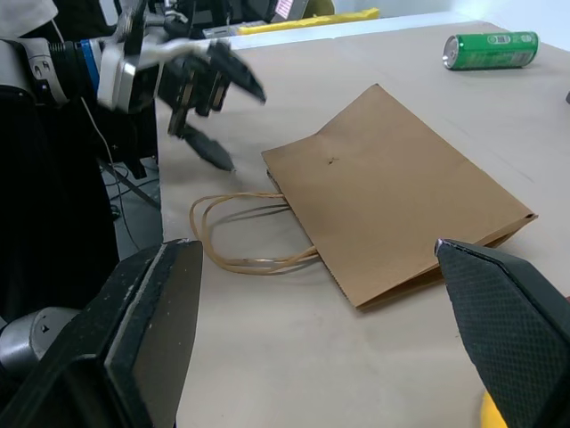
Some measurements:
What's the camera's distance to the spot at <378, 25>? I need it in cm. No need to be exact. 82 centimetres
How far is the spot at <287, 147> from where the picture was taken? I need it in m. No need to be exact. 0.36 metres
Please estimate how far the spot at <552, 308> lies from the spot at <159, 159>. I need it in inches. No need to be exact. 16 inches
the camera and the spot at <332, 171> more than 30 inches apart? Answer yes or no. no
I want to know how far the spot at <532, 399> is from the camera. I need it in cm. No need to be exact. 6 centimetres
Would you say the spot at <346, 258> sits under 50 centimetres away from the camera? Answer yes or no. yes
